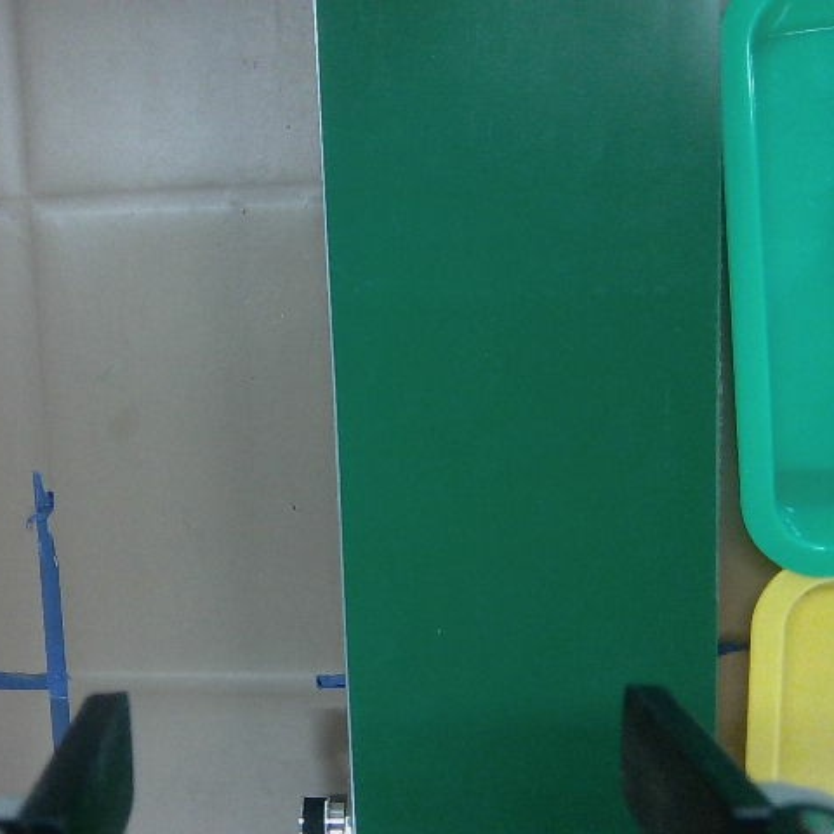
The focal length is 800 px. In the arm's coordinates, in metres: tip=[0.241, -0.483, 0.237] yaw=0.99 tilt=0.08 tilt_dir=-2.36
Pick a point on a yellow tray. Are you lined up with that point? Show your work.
Yellow tray: pixel (805, 730)
Spot straight below the gripper: (377, 529)
Offset right in the image ≈ 0.206 m
Offset up in the image ≈ -0.115 m
Image right, in the arm's axes = (cos(yaw), sin(yaw)) = (cos(0.99), sin(0.99)) = (0.549, 0.836)
Image up, in the arm's axes = (-sin(yaw), cos(yaw)) = (-0.836, 0.549)
Move = offset right × image right + offset up × image up = 0.206 × (0.549, 0.836) + (-0.115) × (-0.836, 0.549) = (0.209, 0.109) m
New position = tip + move = (0.241, -0.483) + (0.209, 0.109) = (0.450, -0.374) m
Length of the move = √(0.209² + 0.109²) = 0.236 m
Lined up (within 0.02 m)? 0.236 ≥ 0.02, so no
